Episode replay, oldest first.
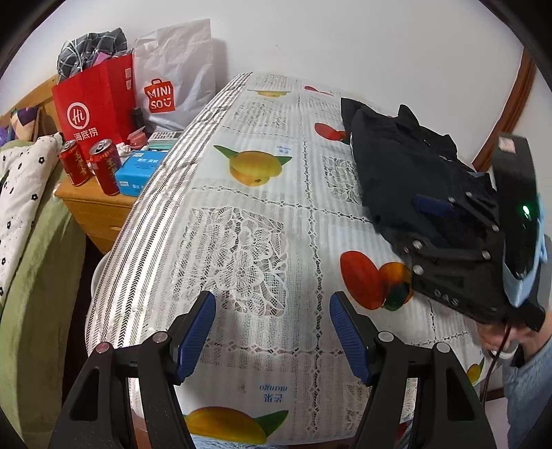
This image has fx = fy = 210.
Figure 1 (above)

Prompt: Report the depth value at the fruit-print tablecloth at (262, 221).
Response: 0.165 m

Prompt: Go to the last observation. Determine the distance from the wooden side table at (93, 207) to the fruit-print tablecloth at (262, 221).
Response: 0.497 m

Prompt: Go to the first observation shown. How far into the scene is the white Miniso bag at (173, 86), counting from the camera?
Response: 0.383 m

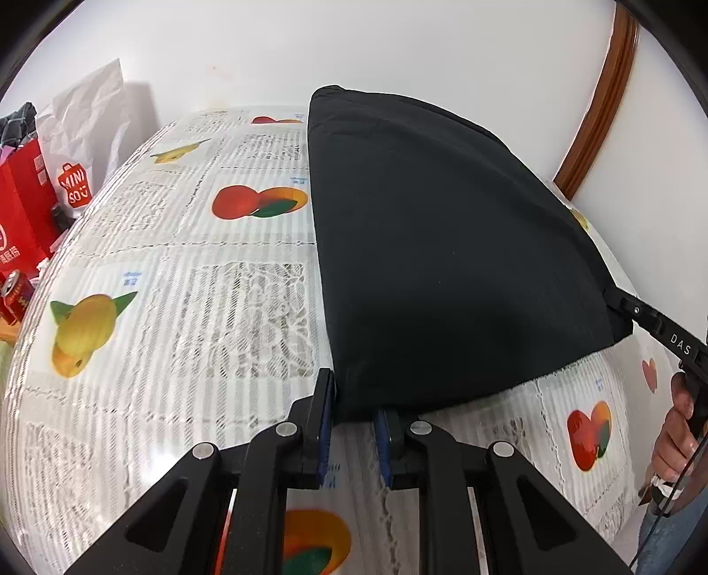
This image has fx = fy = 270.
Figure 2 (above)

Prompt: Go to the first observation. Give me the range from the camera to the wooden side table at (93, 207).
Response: 0.385 m

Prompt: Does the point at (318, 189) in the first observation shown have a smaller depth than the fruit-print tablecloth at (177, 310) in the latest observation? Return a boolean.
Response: false

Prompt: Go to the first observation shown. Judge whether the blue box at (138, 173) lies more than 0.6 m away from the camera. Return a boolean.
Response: false

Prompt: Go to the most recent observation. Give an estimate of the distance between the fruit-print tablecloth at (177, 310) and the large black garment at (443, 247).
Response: 0.152 m

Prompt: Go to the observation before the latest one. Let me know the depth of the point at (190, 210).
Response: 0.160 m

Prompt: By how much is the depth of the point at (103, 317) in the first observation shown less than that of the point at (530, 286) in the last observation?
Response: 0.028 m

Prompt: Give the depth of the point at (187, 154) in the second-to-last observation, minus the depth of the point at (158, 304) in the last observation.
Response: 0.062 m

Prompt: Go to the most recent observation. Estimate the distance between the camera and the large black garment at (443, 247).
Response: 0.123 m

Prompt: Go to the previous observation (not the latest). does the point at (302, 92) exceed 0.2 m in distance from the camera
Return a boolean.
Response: true

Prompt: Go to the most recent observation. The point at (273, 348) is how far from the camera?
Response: 0.141 m

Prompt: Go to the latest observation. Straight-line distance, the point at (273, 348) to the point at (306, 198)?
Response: 0.145 m

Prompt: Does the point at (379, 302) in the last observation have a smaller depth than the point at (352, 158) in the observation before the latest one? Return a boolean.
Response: true

